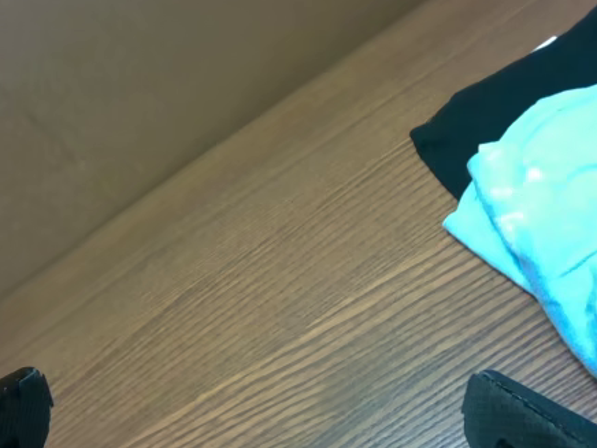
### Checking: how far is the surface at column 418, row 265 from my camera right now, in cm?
30.7

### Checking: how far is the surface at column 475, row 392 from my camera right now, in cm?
9.4

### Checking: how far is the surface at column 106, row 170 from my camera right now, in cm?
57.9

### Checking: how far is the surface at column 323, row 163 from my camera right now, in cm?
45.2

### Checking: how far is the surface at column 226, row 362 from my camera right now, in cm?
32.2

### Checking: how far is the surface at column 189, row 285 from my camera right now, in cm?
41.1

